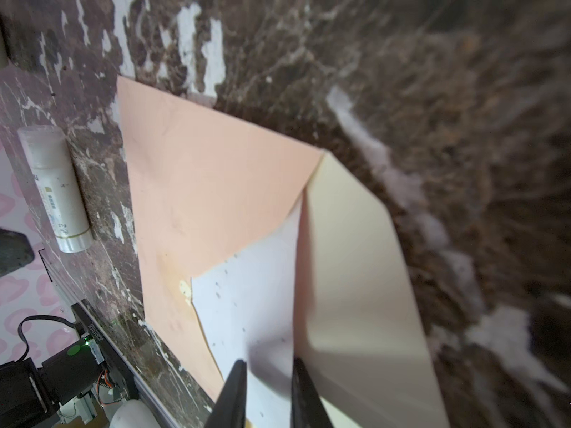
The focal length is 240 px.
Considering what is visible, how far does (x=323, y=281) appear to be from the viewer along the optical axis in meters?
0.072

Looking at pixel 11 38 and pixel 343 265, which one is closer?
pixel 343 265

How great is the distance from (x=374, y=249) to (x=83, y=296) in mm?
443

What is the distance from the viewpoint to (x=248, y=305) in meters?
0.093

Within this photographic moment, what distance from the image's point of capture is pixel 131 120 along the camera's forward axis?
11.0 centimetres

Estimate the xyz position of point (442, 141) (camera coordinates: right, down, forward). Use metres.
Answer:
(0.031, -0.013, 0.050)

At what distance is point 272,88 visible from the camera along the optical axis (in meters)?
0.066

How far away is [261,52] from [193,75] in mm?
30

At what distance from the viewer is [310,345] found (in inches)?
3.23

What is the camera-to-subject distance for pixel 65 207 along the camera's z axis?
0.591 ft

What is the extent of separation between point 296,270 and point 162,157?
75 millimetres

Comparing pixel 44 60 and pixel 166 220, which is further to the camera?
pixel 44 60

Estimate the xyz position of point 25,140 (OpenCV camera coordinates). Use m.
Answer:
(-0.185, -0.049, 0.156)

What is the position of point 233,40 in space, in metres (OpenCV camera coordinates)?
(-0.015, -0.047, 0.068)

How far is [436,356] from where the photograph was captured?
64 millimetres

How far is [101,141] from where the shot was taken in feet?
0.457

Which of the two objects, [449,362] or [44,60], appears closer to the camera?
[449,362]

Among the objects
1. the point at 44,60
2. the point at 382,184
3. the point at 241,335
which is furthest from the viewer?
the point at 44,60

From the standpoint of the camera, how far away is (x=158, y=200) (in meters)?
0.115

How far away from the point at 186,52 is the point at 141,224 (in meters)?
0.097

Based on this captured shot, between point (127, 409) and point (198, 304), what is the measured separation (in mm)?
266

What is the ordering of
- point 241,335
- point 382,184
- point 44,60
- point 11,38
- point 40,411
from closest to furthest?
point 382,184 < point 241,335 < point 44,60 < point 11,38 < point 40,411

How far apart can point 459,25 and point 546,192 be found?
0.031 m
